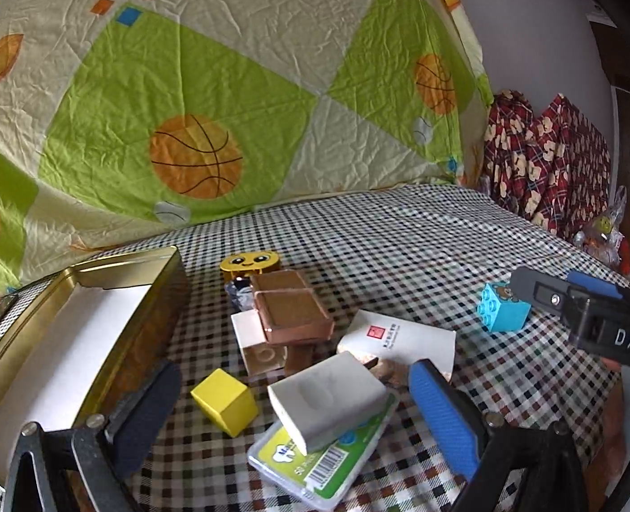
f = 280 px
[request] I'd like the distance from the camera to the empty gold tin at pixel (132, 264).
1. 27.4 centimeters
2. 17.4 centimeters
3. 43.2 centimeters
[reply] 1
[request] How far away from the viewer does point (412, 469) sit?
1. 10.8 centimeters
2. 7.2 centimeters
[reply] 1
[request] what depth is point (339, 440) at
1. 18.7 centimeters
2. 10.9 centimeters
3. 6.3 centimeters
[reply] 2
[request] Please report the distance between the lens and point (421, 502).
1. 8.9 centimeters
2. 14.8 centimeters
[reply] 1
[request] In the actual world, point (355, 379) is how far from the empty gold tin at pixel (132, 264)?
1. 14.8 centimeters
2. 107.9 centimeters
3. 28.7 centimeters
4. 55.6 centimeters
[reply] 3
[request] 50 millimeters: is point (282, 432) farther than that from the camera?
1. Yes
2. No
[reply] 1
